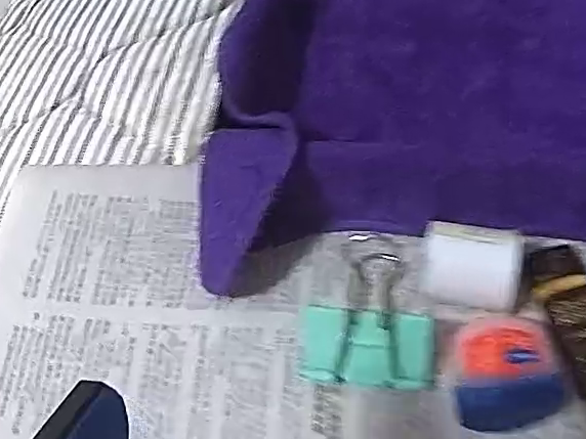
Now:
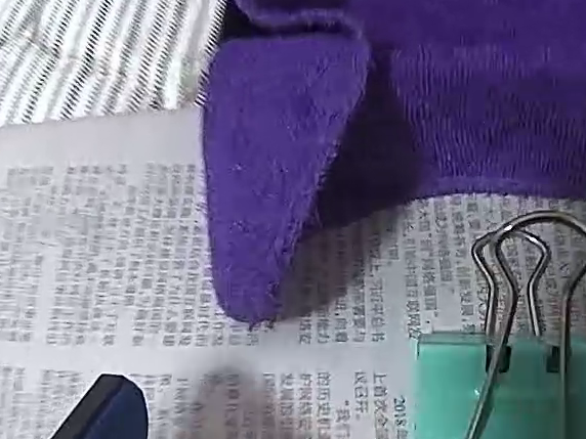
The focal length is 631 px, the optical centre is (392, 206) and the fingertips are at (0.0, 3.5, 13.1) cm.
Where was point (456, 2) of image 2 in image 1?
[373, 104]
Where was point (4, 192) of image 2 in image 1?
[64, 209]
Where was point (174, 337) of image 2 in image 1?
[172, 303]
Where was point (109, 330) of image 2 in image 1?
[131, 297]
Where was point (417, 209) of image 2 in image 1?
[327, 238]
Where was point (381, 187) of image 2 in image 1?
[306, 224]
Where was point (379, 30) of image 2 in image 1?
[316, 123]
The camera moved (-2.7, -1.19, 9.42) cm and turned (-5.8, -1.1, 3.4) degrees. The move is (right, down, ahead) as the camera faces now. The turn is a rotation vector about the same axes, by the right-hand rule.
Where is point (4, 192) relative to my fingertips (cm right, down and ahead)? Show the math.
In image 1: (64, 209)
Lens distortion: too large to triangulate
Estimated depth ≈ 15.8 cm
Right of the camera ≈ -11.2 cm
Down from the camera ≈ -0.4 cm
From the fingertips = (right, down, depth) - fingertips = (-11.2, -0.4, 15.8) - (0.0, 3.5, 13.1) = (-11.2, -3.9, 2.7) cm
Would the fingertips close on that exact spot? no
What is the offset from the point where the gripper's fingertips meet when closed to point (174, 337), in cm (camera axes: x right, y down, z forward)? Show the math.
In image 1: (172, 303)
Lens distortion: large, but it has little effect on this depth
Without the rotation = (172, 303) rotated by (5.8, 1.1, -3.4) degrees = (192, 250)
Disparity in y = 250 - 337 = -87 px
Pixels from centre = 250 - 206 = 44 px
Depth = (focal length · move down - pixels from centre · move ahead) / disparity = (631 · (-1.19) - 44 · 9.42) / (-87) = (-750.89 - 414.48) / (-87) = -1165.37 / (-87) = 13.4 cm
Right of the camera ≈ -4.9 cm
Down from the camera ≈ 2.9 cm
From the fingertips = (right, down, depth) - fingertips = (-4.9, 2.9, 13.4) - (0.0, 3.5, 13.1) = (-4.9, -0.6, 0.3) cm
Would the fingertips close on that exact spot? maybe
